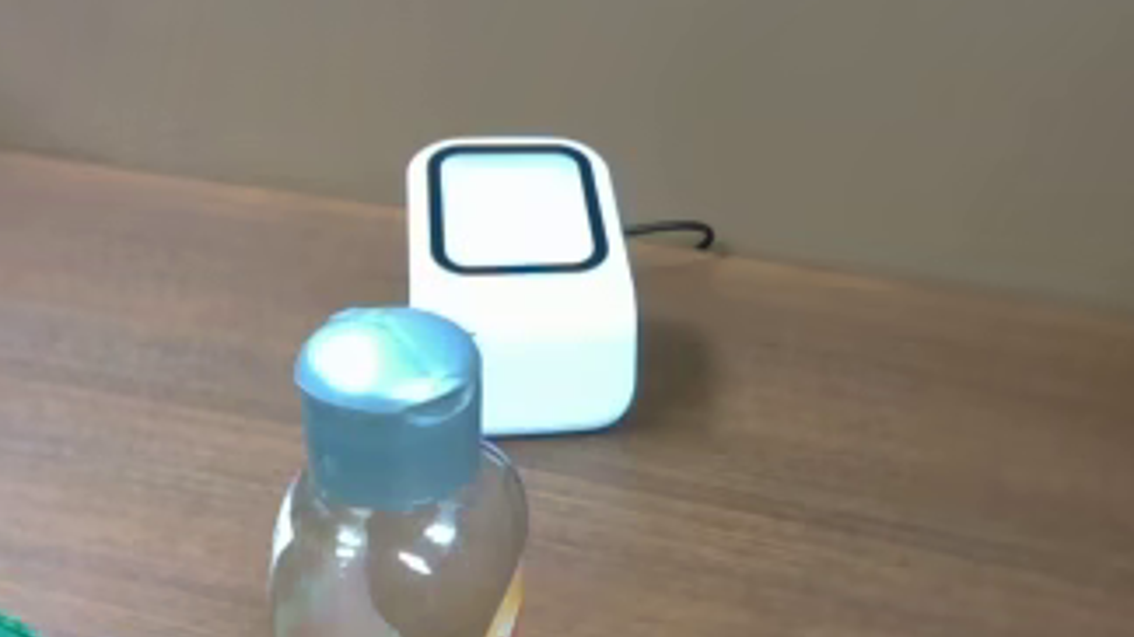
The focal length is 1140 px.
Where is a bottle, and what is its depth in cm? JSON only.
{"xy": [400, 533], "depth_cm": 19.7}
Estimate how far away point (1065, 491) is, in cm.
45.3
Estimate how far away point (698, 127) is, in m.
0.62
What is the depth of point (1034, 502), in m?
0.45
